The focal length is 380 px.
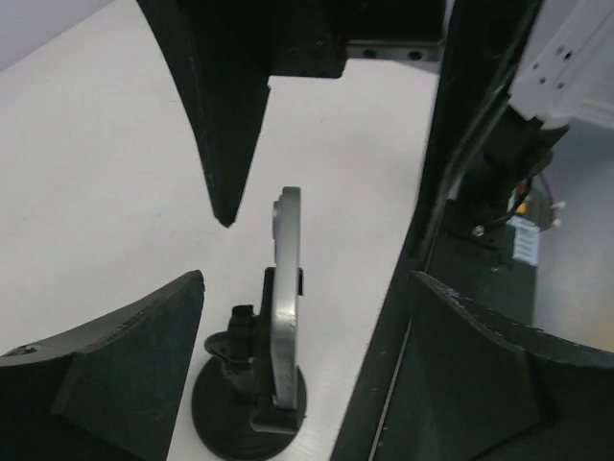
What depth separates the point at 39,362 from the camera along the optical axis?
0.06m

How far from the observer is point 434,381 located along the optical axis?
0.394 feet

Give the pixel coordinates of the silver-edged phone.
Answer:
(285, 288)

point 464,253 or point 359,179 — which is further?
point 359,179

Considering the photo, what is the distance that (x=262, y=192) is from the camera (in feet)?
1.67

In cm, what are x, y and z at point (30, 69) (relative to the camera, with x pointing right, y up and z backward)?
(-45.5, 27.2, -60.7)

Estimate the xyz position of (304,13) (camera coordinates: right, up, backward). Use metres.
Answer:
(-0.002, 0.089, -0.149)

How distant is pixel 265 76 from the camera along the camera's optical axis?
0.576ft

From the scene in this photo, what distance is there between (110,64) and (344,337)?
59.3 centimetres

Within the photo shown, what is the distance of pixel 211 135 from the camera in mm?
149

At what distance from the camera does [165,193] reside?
496mm

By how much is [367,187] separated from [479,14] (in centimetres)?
43.1

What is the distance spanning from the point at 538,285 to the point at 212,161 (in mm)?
457

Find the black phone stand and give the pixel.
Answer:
(247, 413)

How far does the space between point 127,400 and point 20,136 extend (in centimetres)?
60.1

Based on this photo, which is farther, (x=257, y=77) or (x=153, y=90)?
(x=153, y=90)

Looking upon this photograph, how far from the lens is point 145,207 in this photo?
481 millimetres

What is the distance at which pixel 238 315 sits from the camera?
0.20m

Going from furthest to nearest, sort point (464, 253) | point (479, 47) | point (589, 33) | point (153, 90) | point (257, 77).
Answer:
point (153, 90) > point (464, 253) > point (589, 33) > point (257, 77) > point (479, 47)
